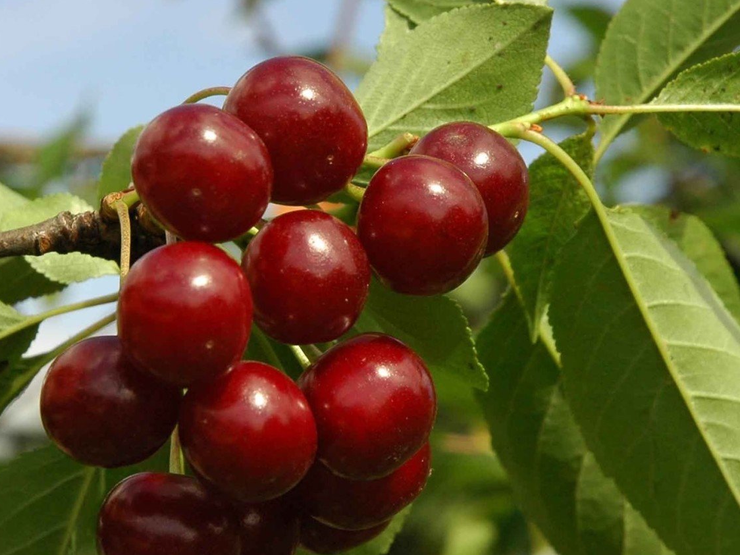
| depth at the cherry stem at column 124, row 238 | 0.26 m |
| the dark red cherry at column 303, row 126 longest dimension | 0.02 m |
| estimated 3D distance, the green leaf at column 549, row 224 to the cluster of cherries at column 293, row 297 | 0.07 m |
